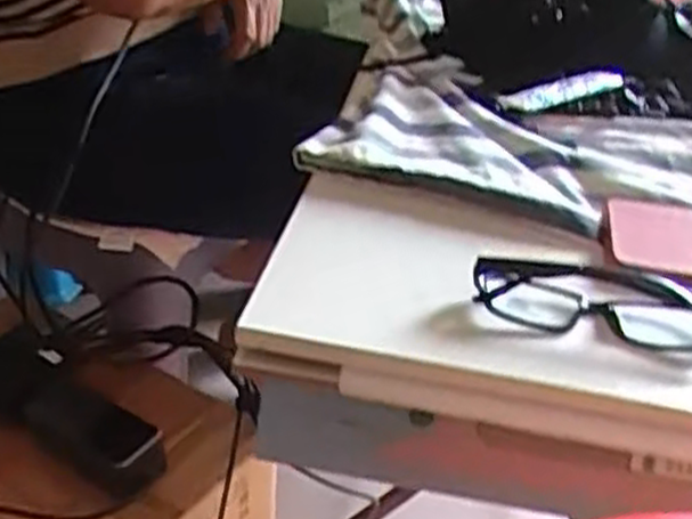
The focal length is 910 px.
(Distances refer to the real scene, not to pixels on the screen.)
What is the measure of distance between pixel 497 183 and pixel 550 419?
19.2cm

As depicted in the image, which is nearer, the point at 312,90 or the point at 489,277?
the point at 489,277

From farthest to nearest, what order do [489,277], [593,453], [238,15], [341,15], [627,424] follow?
[341,15], [238,15], [593,453], [489,277], [627,424]

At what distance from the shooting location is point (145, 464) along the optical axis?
2.633 ft

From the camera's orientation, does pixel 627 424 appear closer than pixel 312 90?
Yes

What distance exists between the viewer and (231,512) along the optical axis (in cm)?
83.2

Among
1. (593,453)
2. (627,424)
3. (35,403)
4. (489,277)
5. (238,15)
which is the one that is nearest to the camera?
(627,424)

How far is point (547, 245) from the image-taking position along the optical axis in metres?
0.556

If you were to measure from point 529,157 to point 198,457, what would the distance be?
411 mm

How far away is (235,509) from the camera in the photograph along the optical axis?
2.746ft

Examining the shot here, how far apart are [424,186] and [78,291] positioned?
84.8 centimetres

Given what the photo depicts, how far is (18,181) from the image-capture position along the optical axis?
1.032 m

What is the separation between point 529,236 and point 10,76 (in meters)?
0.560

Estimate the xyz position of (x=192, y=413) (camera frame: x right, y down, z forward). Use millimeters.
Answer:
(-151, 151, 884)

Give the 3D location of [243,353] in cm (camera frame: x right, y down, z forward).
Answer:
(-5.4, 4.9, 47.4)

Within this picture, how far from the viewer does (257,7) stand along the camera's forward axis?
3.198 ft

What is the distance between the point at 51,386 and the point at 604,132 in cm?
54.5

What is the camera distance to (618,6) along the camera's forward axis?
84.0 cm

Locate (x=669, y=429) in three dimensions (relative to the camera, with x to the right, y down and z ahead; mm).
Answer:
(156, 82, 440)

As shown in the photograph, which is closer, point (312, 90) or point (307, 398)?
point (307, 398)

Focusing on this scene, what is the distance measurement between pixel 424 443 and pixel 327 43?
521 mm

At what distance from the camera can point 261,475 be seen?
872 millimetres

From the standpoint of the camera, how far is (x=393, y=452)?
0.573 metres
